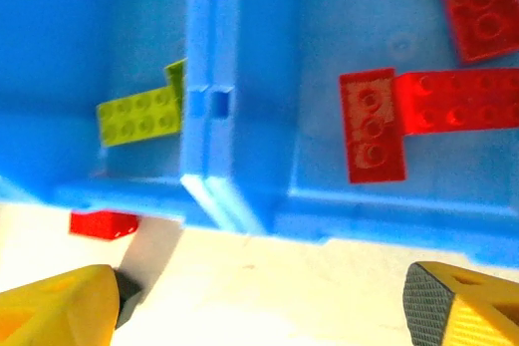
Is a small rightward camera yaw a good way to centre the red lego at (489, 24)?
Yes
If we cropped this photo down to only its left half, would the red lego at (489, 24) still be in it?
No
